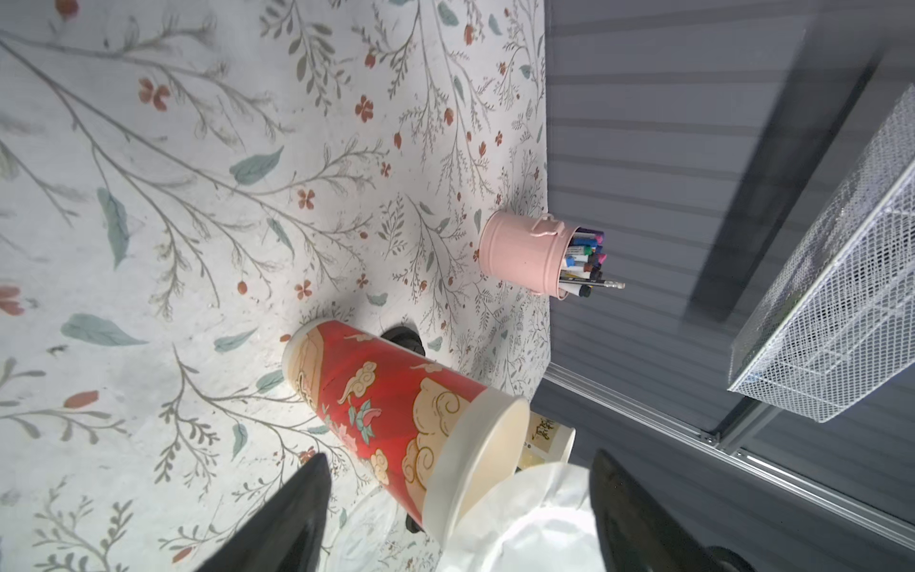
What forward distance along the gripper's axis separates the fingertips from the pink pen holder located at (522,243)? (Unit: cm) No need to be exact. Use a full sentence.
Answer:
Counting only the direction the gripper points, the pink pen holder located at (522,243) is ahead of the jaw tips by 32 cm.
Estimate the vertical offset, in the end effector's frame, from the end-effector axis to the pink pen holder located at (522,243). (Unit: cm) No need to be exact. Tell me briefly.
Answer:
It's 5 cm down in the gripper's frame.
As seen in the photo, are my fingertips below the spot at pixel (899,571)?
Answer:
No.
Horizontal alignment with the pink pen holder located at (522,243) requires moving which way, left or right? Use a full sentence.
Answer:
With respect to the fingers, the pink pen holder located at (522,243) is located on the right.
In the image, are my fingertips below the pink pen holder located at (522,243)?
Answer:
Yes.
